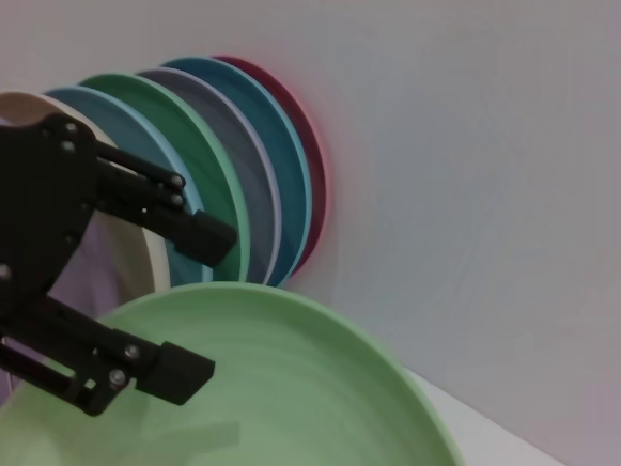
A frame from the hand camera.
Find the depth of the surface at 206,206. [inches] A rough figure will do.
The surface at 206,206 appears at a camera distance of 16 in.
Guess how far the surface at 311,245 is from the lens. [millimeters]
In camera coordinates, the surface at 311,245 has a depth of 501 mm.
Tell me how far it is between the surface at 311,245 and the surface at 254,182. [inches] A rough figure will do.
Measured in 3D, the distance from the surface at 311,245 to the surface at 254,182 is 4 in.
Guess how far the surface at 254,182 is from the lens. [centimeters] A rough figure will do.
In this image, the depth of the surface at 254,182 is roughly 43 cm.
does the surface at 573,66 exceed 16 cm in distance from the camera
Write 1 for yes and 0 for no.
1
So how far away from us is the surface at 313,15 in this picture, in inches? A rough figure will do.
The z-distance from the camera to the surface at 313,15 is 18 in.
